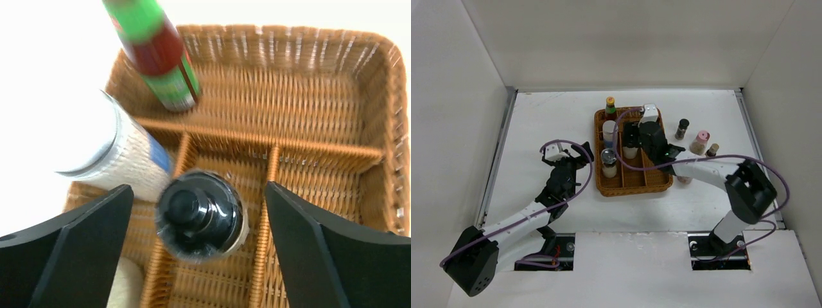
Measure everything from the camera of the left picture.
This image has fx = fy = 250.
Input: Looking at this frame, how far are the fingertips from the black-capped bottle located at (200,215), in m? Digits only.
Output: 0.015
